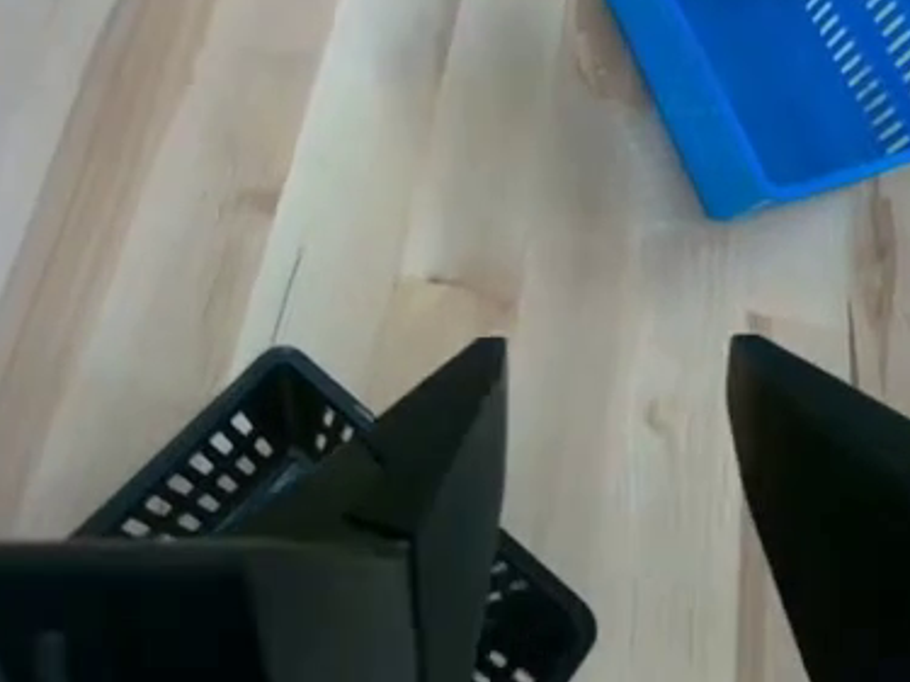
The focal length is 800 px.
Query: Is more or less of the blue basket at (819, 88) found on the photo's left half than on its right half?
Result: Less
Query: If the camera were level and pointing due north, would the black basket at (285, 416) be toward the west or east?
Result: West
